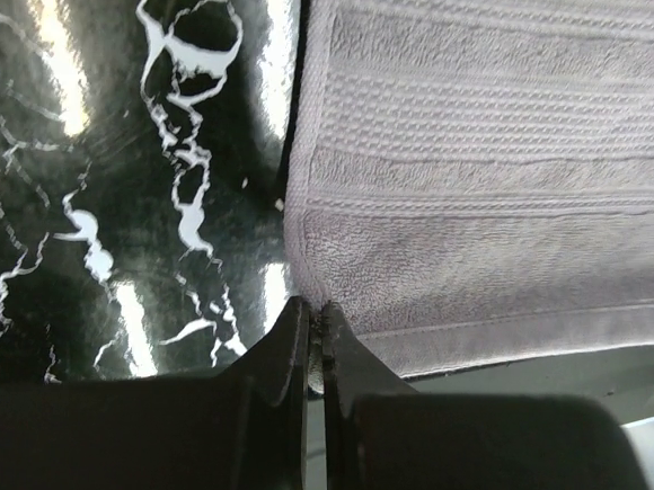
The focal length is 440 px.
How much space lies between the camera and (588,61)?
0.146 meters

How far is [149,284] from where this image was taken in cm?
16.0

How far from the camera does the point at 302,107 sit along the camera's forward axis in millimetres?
133

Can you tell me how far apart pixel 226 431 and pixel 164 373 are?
0.172m

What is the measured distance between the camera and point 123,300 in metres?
0.161

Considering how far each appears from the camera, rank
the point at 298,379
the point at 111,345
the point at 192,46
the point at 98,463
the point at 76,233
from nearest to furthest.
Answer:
the point at 98,463, the point at 298,379, the point at 192,46, the point at 76,233, the point at 111,345

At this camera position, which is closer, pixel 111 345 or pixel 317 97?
pixel 317 97

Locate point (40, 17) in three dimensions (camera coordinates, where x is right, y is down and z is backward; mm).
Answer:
(-69, -55, -106)

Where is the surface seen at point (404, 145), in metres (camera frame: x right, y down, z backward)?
(0.025, -0.032, -0.144)

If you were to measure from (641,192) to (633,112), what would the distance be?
40 millimetres

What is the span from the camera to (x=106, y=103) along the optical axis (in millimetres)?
121

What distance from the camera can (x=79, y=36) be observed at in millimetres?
110

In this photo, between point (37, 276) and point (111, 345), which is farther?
point (111, 345)

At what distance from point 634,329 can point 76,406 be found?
0.251 meters

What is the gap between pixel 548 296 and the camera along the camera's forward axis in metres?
0.190

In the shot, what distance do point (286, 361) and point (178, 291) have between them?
90 mm

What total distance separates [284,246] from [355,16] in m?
0.073

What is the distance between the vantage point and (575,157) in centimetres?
16.5

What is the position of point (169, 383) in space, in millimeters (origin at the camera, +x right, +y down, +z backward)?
(-12, 11, -34)

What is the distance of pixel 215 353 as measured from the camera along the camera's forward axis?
0.625ft

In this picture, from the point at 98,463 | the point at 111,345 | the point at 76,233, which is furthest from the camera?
the point at 111,345

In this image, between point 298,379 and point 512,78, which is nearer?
point 298,379

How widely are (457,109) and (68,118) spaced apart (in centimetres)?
11.6
